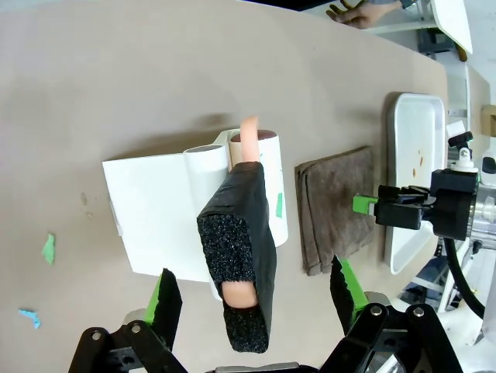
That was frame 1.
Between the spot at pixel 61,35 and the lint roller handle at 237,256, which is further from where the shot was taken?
the spot at pixel 61,35
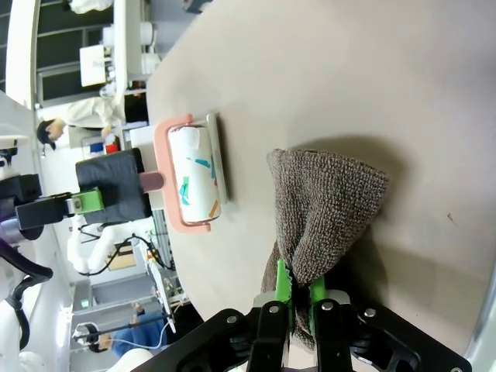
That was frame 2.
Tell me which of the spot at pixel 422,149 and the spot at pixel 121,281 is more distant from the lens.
the spot at pixel 121,281
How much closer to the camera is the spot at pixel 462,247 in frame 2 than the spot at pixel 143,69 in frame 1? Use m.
0.107m
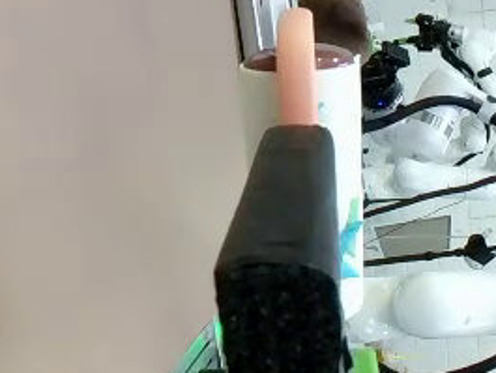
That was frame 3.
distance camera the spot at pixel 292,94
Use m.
about 0.163m
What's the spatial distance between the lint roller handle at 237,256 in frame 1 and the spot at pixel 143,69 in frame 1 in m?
about 0.188m
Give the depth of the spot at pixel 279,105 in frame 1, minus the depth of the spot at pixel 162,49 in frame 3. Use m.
-0.257m
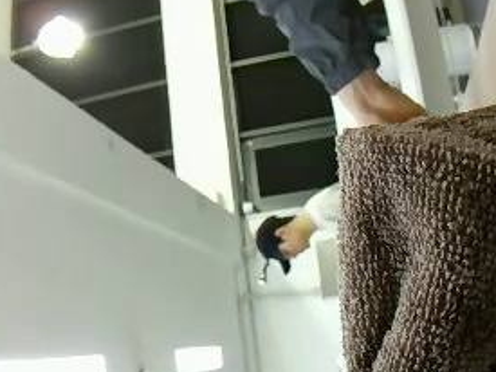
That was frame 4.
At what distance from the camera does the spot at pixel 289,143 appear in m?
about 6.163m
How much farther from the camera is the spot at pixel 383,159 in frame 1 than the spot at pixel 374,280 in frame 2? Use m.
0.310m
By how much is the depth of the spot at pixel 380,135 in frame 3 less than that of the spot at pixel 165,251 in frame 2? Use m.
0.860m
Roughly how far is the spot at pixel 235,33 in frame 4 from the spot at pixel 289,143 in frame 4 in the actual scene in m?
about 1.206m
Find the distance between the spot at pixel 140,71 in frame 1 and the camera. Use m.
about 0.210m
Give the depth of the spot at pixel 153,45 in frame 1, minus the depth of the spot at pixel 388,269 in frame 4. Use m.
0.103m
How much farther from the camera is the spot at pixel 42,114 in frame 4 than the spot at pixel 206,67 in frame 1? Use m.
2.962m
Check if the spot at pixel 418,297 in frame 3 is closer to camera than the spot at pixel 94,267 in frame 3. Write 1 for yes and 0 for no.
0
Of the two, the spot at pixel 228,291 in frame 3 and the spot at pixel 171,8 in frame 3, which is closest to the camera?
the spot at pixel 228,291 in frame 3
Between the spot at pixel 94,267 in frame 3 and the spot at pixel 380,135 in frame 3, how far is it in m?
about 0.874m
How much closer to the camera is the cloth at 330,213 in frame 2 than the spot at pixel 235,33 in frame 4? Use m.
6.178m
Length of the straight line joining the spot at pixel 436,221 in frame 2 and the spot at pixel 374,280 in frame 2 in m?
about 0.060m
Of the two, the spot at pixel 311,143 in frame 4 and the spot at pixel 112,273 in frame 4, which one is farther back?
the spot at pixel 311,143 in frame 4
